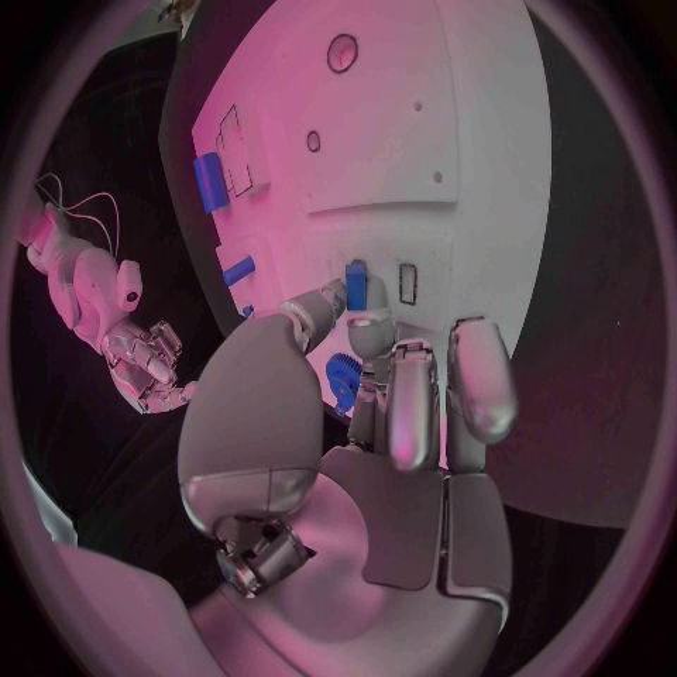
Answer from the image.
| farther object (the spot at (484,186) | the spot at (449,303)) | the spot at (449,303) |
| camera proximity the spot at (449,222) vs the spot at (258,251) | the spot at (449,222) |
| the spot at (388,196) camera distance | 10 cm |
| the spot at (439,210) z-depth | 9 cm |
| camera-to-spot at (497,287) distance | 9 cm |
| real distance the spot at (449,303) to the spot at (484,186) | 6 cm |
